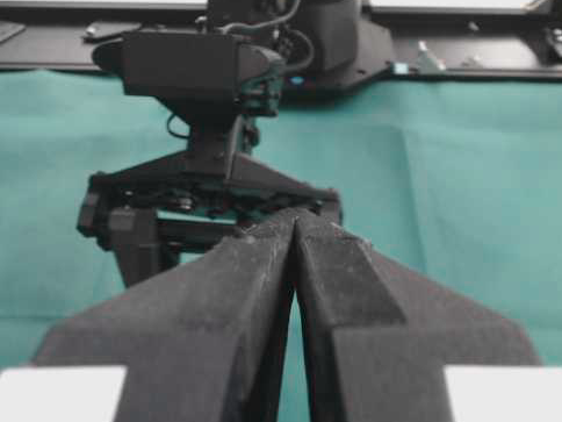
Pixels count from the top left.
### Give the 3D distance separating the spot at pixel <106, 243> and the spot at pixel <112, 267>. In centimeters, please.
Roughly 15.1 cm.

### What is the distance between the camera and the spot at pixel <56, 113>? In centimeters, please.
64.2 cm from the camera.

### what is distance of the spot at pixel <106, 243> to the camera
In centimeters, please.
35.1 cm from the camera.

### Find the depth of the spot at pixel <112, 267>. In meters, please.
I'd say 0.497 m.

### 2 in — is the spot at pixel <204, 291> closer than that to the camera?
No.

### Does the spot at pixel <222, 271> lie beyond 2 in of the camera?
Yes.

